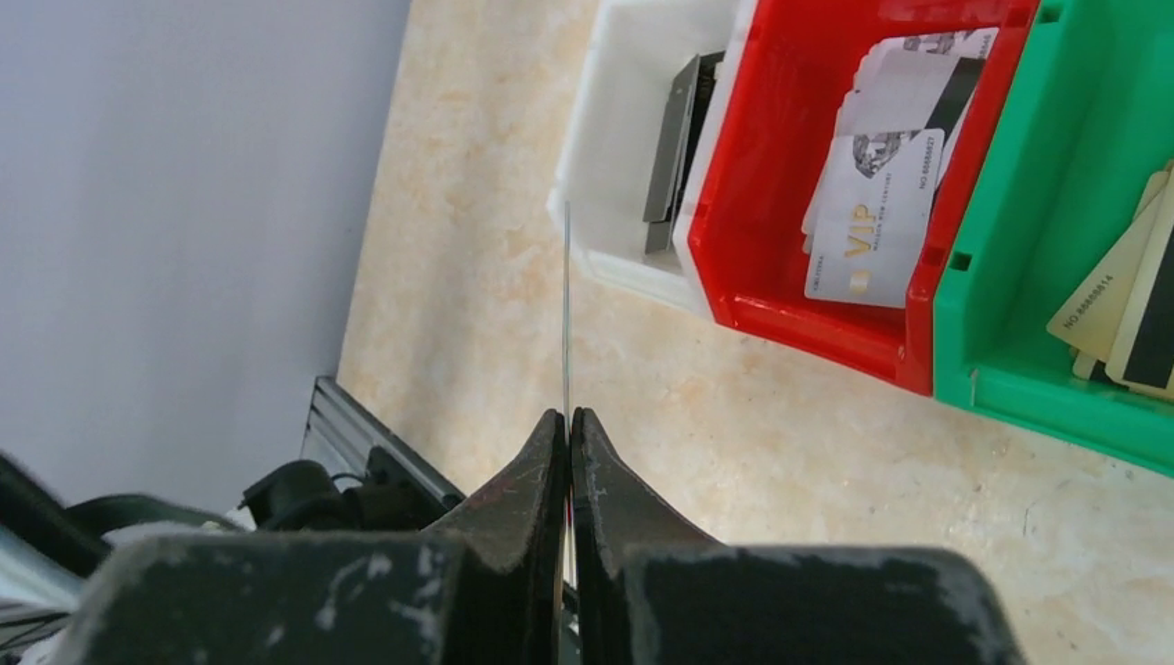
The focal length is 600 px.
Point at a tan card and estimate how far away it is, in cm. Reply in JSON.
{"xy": [1086, 319], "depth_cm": 24.1}
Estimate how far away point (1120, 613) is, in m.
0.238
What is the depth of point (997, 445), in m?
0.272
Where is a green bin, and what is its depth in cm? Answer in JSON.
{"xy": [1081, 144], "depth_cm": 25.3}
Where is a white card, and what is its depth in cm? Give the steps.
Location: (882, 165)
Edge pixels: (857, 302), (890, 132)
Size in pixels = sqrt((890 - 857)^2 + (302 - 132)^2) = 173 px
Physical size ≈ 8.4 cm
Depth = focal length * physical size / size in pixels = 600 * 8.4 / 173 = 29.1 cm
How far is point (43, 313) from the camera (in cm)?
62.7
